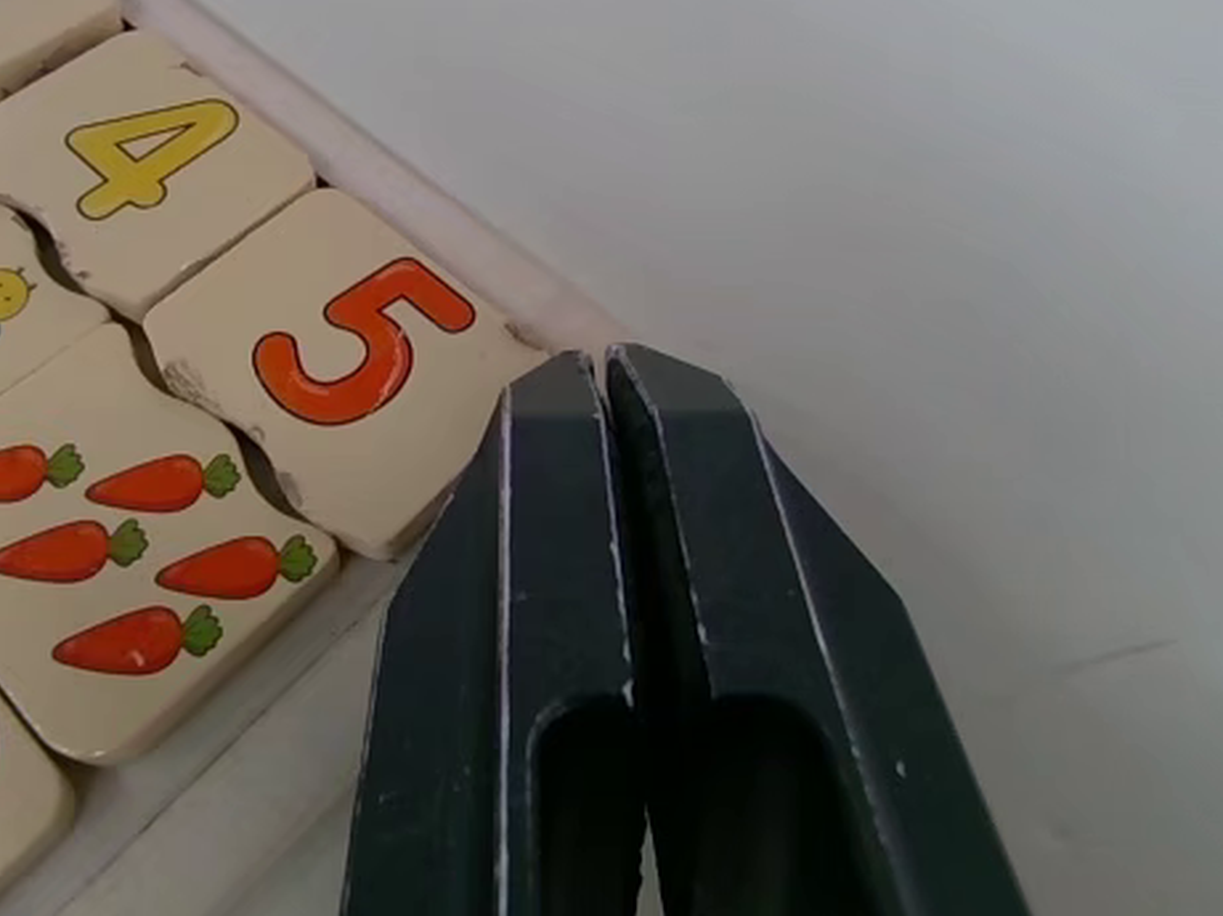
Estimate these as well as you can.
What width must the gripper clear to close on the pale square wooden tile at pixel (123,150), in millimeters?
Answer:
about 26 mm
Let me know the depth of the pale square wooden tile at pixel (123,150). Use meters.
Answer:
about 0.12 m
